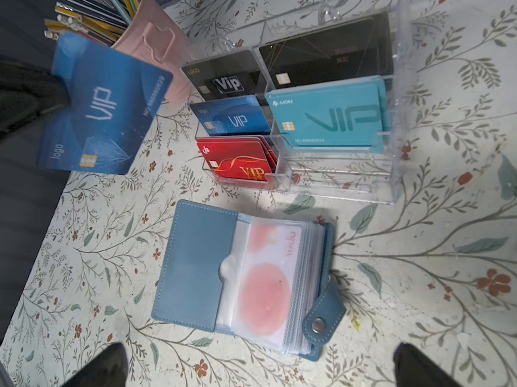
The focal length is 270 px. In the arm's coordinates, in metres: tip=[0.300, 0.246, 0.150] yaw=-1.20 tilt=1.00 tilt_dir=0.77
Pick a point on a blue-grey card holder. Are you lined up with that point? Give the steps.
Blue-grey card holder: pixel (194, 265)
Spot straight below the gripper: (356, 344)
Gap right in the picture ≈ -0.124 m
Gap up in the picture ≈ 0.062 m
Picture right, in the arm's axes = (cos(yaw), sin(yaw)) = (cos(-1.20), sin(-1.20)) = (0.362, -0.932)
Picture up, in the arm's axes = (-sin(yaw), cos(yaw)) = (0.932, 0.362)
Move = gap right × picture right + gap up × picture up = -0.124 × (0.362, -0.932) + 0.062 × (0.932, 0.362) = (0.013, 0.138) m
Target = tip + move = (0.300, 0.246) + (0.013, 0.138) = (0.313, 0.384) m
Length of the move = √(0.013² + 0.138²) = 0.139 m
Lined up (within 0.02 m)? 0.139 ≥ 0.02, so no
